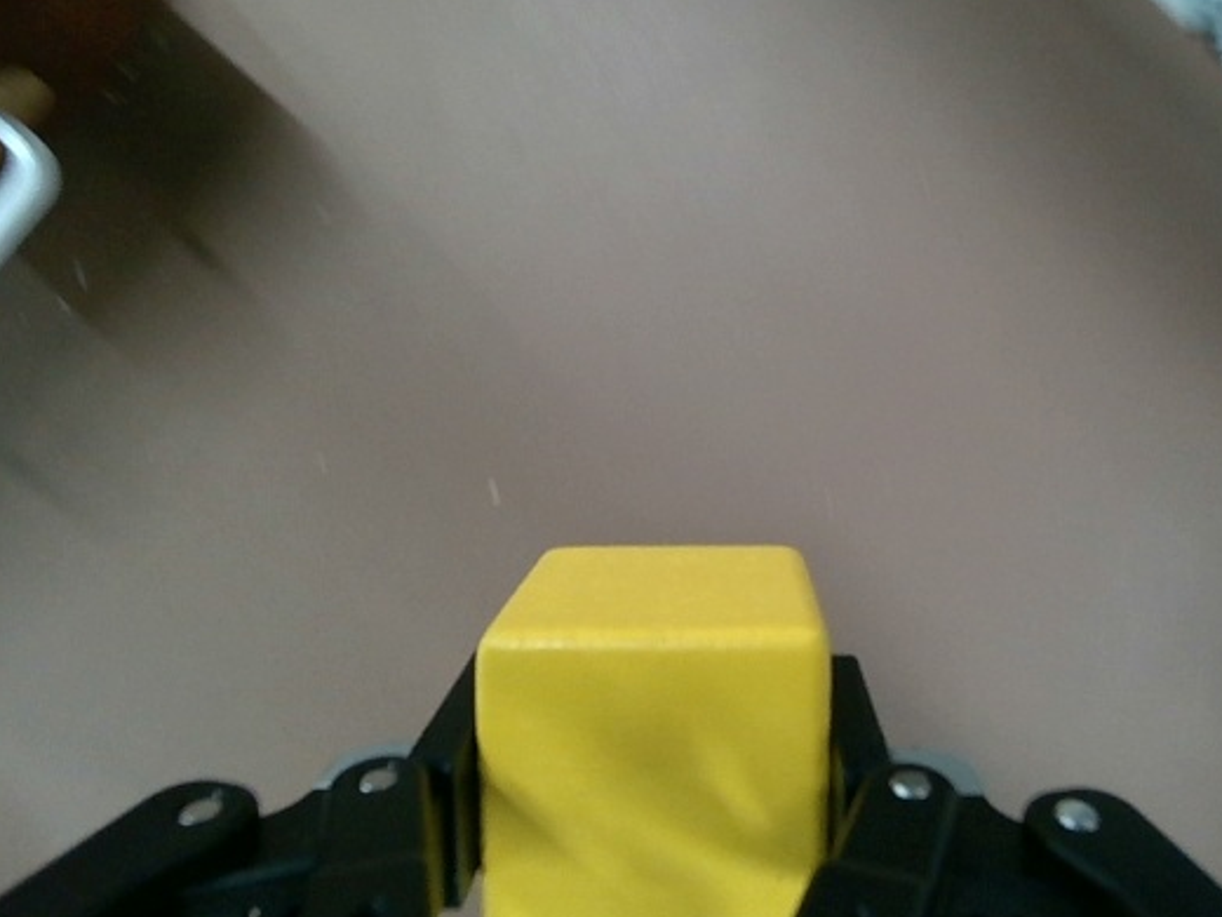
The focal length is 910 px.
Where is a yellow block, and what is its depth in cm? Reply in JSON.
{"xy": [649, 680], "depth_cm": 12.9}
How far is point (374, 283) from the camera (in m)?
0.53
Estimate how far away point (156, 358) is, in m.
0.53
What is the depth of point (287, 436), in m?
0.53
